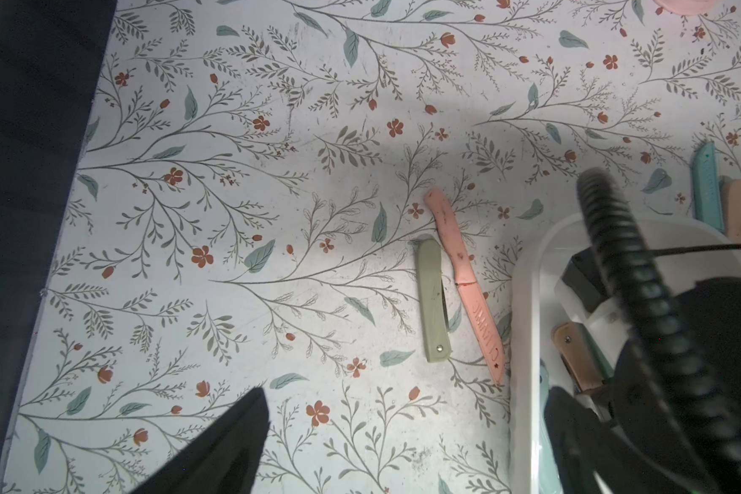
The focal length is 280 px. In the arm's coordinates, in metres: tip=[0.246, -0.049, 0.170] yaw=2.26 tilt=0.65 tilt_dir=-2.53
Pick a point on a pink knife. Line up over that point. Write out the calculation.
Pink knife: at (465, 286)
Where the gripper would land: (393, 333)
Offset right in the image ~ 0.064 m
Offset up in the image ~ 0.040 m
Image right, in the arm's axes = (cos(yaw), sin(yaw)) = (cos(2.26), sin(2.26)) = (-0.636, 0.772)
Image up, in the arm's axes = (-sin(yaw), cos(yaw)) = (-0.772, -0.636)
Move = offset right * image right + offset up * image up = 0.064 * (-0.636, 0.772) + 0.040 * (-0.772, -0.636) = (-0.072, 0.024) m
Goal = tip + move = (0.246, -0.049) + (-0.072, 0.024) = (0.174, -0.025) m
Distance to move = sqrt((-0.072)**2 + 0.024**2) = 0.076 m
Already lined up (within 0.02 m)? 0.076 >= 0.02, so no
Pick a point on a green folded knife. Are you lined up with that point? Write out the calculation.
Green folded knife: at (431, 302)
Where the gripper would land: (393, 333)
Offset right in the image ~ 0.033 m
Offset up in the image ~ 0.026 m
Image right, in the arm's axes = (cos(yaw), sin(yaw)) = (cos(2.26), sin(2.26)) = (-0.636, 0.772)
Image up, in the arm's axes = (-sin(yaw), cos(yaw)) = (-0.772, -0.636)
Move = offset right * image right + offset up * image up = 0.033 * (-0.636, 0.772) + 0.026 * (-0.772, -0.636) = (-0.041, 0.009) m
Goal = tip + move = (0.246, -0.049) + (-0.041, 0.009) = (0.205, -0.040) m
Distance to move = sqrt((-0.041)**2 + 0.009**2) = 0.042 m
Lined up (within 0.02 m)? 0.042 >= 0.02, so no
